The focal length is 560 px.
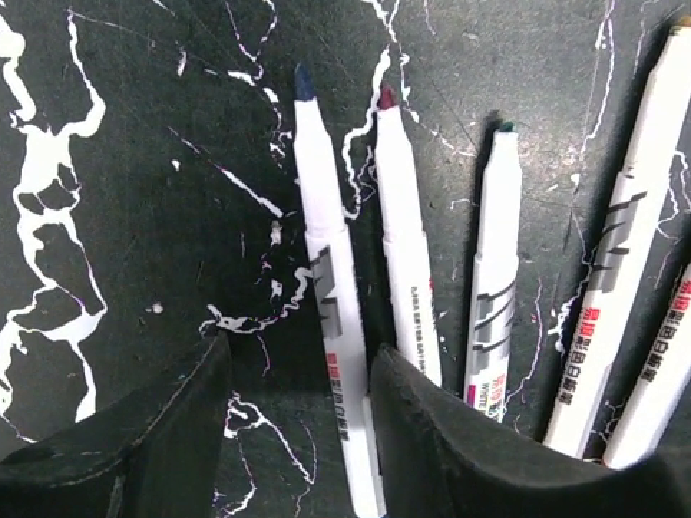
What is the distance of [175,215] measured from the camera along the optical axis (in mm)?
131

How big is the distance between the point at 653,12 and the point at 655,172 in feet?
0.103

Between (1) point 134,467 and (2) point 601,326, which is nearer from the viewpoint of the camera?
(1) point 134,467

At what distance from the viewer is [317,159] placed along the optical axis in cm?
12.4

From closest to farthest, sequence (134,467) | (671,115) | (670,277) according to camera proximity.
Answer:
(134,467) < (671,115) < (670,277)

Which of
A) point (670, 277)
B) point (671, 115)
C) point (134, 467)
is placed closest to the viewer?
point (134, 467)

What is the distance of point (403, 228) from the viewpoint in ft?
0.429

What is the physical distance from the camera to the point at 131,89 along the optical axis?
0.118 m

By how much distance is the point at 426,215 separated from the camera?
0.439 ft

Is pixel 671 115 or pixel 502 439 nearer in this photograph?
pixel 502 439

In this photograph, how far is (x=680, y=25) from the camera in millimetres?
115

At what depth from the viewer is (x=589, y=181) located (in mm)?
132

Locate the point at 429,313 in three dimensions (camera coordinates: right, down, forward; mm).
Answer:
(21, 14, 141)

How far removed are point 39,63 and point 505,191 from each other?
0.104 metres

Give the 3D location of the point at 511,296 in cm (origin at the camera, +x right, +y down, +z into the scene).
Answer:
(4.0, 0.9, 14.0)

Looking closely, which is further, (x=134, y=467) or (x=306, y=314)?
(x=306, y=314)

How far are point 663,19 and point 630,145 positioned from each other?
0.081 ft

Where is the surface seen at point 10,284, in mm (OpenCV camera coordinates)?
(-86, 7, 138)

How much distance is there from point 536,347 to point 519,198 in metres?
0.043

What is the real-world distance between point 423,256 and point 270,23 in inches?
2.41

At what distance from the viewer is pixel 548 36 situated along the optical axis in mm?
118

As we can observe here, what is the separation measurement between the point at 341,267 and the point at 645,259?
0.069 metres

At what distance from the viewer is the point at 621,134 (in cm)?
12.7
